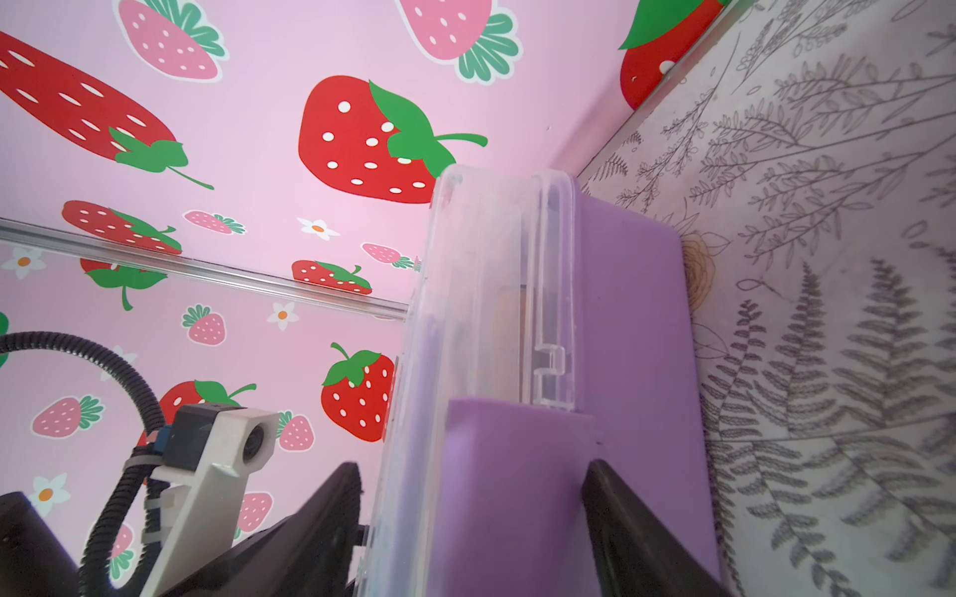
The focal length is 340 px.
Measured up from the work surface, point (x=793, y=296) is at 0.0 centimeters.
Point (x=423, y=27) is 15.4 centimeters above the work surface.
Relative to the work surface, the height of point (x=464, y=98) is 11.3 centimeters.
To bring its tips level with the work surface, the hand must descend 10.8 centimeters.
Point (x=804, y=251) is 0.0 centimeters above the work surface.
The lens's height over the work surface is 13.8 centimeters.
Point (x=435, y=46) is 14.4 centimeters above the work surface.
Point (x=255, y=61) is 28.7 centimeters above the work surface.
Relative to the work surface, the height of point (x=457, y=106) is 11.7 centimeters.
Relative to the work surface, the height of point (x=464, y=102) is 11.2 centimeters.
